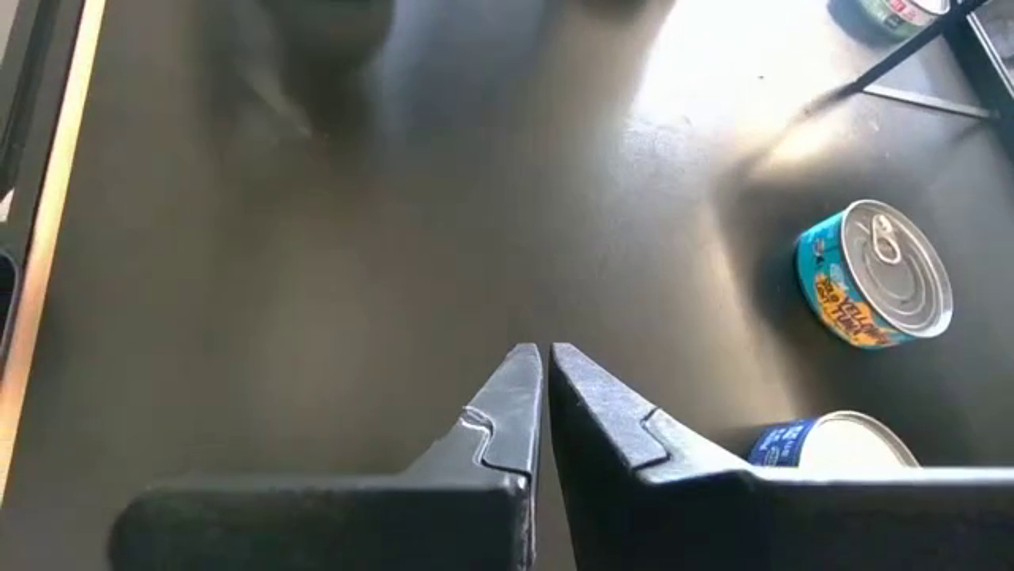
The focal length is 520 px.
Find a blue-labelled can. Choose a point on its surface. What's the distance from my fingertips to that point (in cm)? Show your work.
Where the fingertips would meet: at (553, 373), depth ≈ 10.9 cm
Blue-labelled can: at (875, 283), depth ≈ 28.8 cm
Forward = object depth - fingertip depth = 28.8 - 10.9 = 17.9 cm
Right of the fingertips ≈ 20.0 cm
Down from the fingertips ≈ -2.0 cm
Distance = √(forward² + right² + down²) = √(17.9² + 20.0² + (-2.0)²) = 26.9 cm
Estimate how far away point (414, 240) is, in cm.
22.8
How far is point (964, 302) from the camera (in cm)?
36.7
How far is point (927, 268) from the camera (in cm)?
30.9
